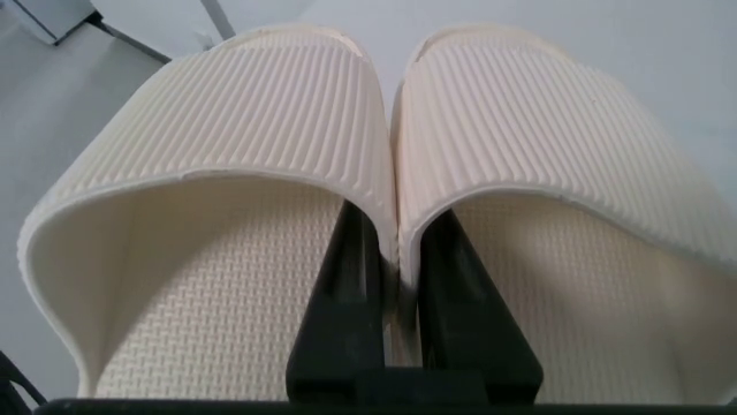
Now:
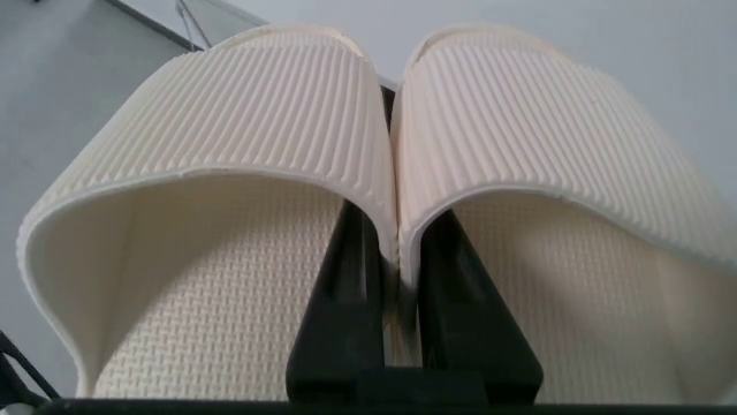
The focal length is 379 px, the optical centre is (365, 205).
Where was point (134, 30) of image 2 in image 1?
[151, 69]
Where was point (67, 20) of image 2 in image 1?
[83, 61]
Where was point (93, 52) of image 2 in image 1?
[111, 94]
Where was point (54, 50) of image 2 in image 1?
[72, 93]
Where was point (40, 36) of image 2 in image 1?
[57, 79]
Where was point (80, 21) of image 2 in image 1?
[96, 62]
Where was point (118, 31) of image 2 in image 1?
[135, 71]
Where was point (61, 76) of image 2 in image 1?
[80, 120]
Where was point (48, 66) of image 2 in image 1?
[66, 110]
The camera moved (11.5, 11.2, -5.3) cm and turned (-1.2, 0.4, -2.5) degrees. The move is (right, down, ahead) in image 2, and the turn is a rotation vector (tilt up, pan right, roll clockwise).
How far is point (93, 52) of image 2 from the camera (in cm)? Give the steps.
Same point in image 1: (111, 94)
Lens distortion: small
With the camera's turn undone = (111, 94) rotated by (1.2, -0.4, 2.5) degrees = (111, 74)
Shift in y = 74 - 52 = 22 px
Pixels from centre = 74 - 205 = -131 px
Depth = (focal length * move down - pixels from centre * move ahead) / shift = (379 * 11.2 - (-131) * (-5.3)) / 22 = (4244.8 - 694.3) / 22 = 3550.5 / 22 = 161.4 cm
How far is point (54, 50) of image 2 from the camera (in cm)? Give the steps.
Same point in image 1: (72, 93)
Lens distortion: small
With the camera's turn undone = (72, 93) rotated by (1.2, -0.4, 2.5) degrees = (71, 71)
Shift in y = 71 - 50 = 21 px
Pixels from centre = 71 - 205 = -134 px
Depth = (focal length * move down - pixels from centre * move ahead) / shift = (379 * 11.2 - (-134) * (-5.3)) / 21 = (4244.8 - 710.2) / 21 = 3534.6 / 21 = 168.3 cm
